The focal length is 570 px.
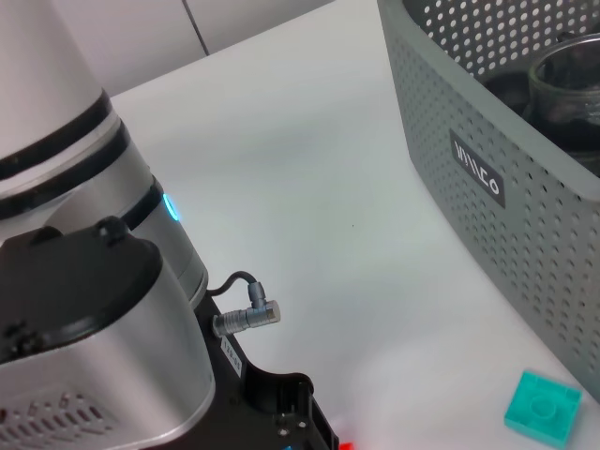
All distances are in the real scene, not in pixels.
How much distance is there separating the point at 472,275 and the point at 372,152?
161 mm

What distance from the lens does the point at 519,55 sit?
483 mm

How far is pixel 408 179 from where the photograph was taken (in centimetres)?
46.6

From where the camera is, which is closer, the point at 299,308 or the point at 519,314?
the point at 519,314

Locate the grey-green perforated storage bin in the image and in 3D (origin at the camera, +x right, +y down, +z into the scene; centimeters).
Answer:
(487, 179), at (9.5, -2.5, 29.9)

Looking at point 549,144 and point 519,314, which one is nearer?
point 549,144

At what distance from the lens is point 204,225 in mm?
499

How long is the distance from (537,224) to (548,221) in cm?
1.2

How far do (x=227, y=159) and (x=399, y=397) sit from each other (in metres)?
0.304

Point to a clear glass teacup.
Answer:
(564, 83)

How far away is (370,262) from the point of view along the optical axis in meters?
0.418

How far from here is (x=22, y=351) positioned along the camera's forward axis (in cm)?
13.6

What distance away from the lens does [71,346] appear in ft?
0.441

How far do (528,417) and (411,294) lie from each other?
11.1 centimetres

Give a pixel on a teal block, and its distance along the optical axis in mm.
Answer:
[543, 409], 305 mm

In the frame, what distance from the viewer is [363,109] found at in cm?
54.9

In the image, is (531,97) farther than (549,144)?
Yes

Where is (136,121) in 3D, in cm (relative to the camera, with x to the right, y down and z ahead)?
(-19.5, -12.2, 65.7)

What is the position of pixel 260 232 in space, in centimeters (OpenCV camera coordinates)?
(-3.8, 0.4, 47.3)

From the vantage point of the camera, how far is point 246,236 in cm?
47.5
